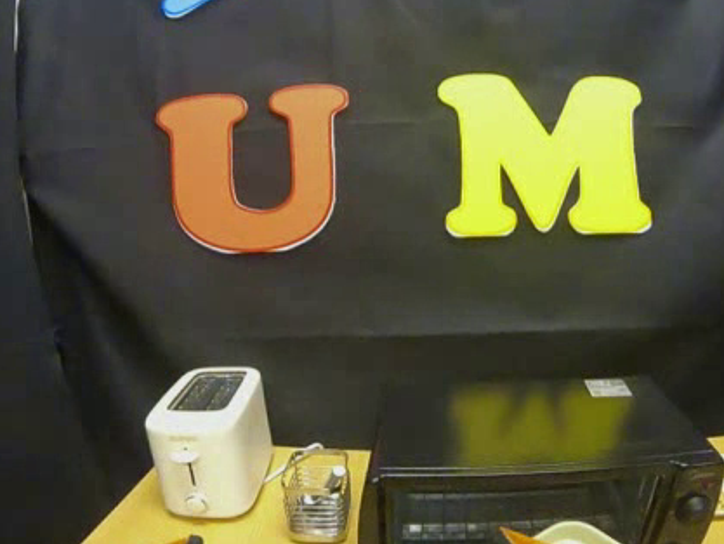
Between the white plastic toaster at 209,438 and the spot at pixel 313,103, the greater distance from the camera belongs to the spot at pixel 313,103.
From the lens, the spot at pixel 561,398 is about 53 centimeters away.
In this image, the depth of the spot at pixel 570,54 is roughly 76 centimeters.
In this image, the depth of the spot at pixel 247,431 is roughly 64 centimeters.
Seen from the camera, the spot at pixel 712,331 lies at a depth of 77 centimeters.
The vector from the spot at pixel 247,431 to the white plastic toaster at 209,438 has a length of 7 centimeters.
